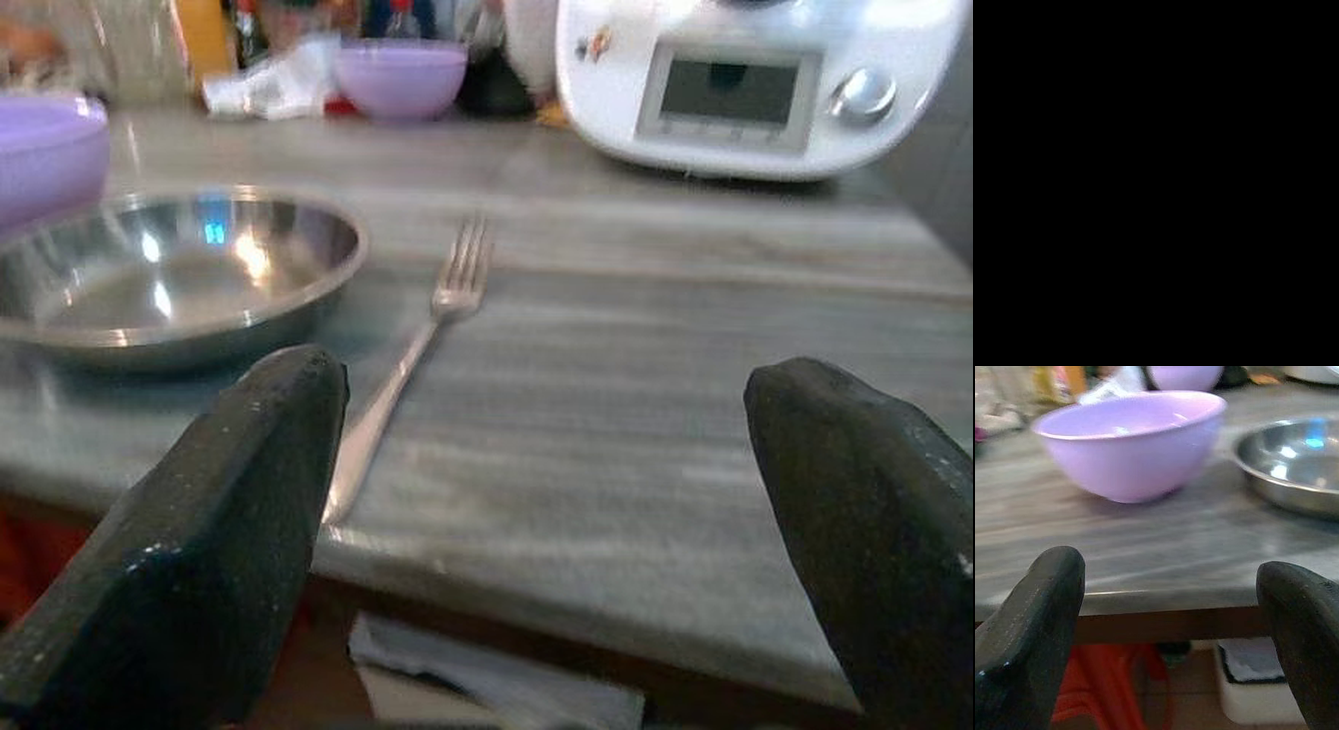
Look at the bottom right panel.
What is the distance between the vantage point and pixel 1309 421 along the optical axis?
0.870 ft

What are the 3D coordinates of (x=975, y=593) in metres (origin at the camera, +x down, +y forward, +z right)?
(0.027, 0.184, -0.110)

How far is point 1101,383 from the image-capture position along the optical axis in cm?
59.1

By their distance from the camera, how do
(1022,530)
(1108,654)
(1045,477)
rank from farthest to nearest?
(1108,654) > (1045,477) > (1022,530)

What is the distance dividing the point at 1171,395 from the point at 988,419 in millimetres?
371

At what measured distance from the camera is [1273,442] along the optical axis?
26.0 centimetres

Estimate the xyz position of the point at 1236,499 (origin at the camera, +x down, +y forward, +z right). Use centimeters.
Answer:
(-3.6, 23.4, 6.1)

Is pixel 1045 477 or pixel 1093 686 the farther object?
pixel 1093 686

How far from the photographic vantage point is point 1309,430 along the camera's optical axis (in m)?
0.26

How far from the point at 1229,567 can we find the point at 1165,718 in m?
0.79

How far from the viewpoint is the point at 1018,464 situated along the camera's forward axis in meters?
0.37

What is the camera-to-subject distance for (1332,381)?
493 millimetres

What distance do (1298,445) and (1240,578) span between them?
0.16 m

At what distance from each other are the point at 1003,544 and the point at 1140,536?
0.10 meters

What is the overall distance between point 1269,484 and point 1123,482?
97 mm

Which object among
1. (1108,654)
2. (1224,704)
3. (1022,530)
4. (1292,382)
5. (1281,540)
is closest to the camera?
(1281,540)

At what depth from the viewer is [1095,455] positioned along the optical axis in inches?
7.75

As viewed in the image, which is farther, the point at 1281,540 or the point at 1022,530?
the point at 1022,530

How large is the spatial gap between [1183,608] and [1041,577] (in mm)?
110

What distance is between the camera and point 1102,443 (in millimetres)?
189

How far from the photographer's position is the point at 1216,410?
0.20 metres

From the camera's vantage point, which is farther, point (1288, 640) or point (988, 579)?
point (988, 579)

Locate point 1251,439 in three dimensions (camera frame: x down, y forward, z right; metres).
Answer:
(-0.088, 0.252, 0.077)
